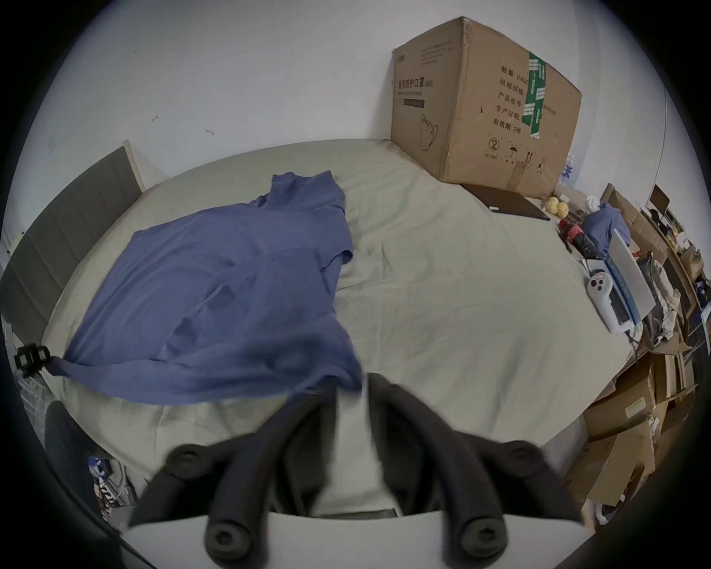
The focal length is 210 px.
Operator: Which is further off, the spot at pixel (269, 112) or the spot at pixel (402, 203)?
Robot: spot at pixel (269, 112)
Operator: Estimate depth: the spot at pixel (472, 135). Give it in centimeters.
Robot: 41.1
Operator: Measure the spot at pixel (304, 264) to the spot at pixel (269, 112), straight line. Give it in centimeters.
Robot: 98.3
